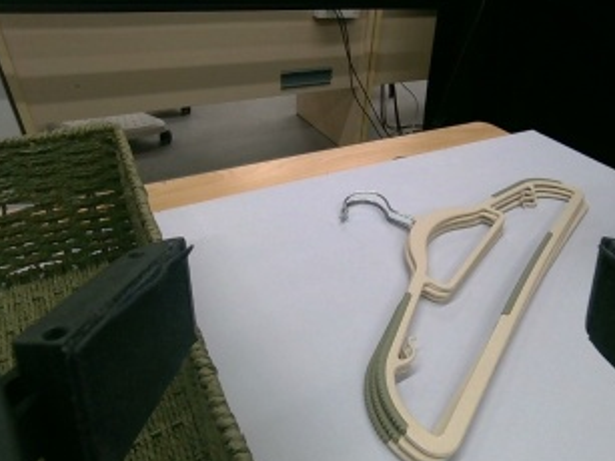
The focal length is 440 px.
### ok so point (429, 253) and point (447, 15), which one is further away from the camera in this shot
point (447, 15)

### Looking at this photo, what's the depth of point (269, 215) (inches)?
18.1

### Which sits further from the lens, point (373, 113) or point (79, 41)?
point (373, 113)

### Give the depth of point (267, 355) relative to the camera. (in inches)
12.4

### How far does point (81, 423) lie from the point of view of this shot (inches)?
2.4

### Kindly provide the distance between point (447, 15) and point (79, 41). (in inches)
43.8

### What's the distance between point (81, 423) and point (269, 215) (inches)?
15.8

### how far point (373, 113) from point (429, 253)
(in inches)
61.6

